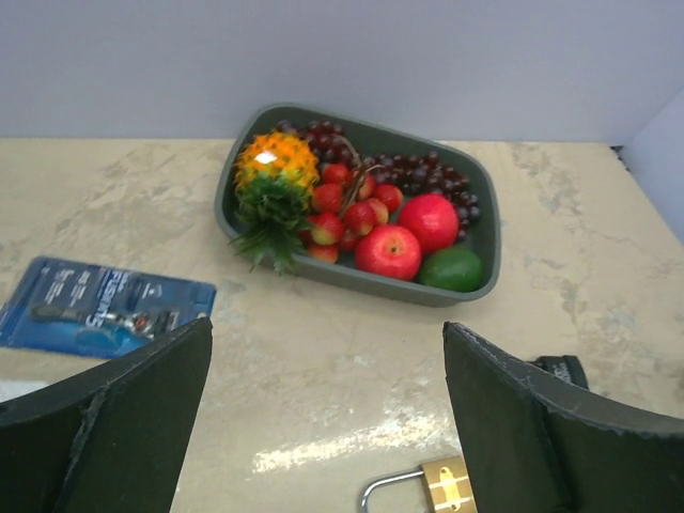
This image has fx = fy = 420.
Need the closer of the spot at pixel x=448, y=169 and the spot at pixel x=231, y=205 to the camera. spot at pixel x=231, y=205
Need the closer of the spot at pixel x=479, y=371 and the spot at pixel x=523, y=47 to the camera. spot at pixel x=479, y=371
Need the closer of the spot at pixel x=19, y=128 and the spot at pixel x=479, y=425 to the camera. spot at pixel x=479, y=425
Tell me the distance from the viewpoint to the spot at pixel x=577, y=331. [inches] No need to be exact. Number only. 22
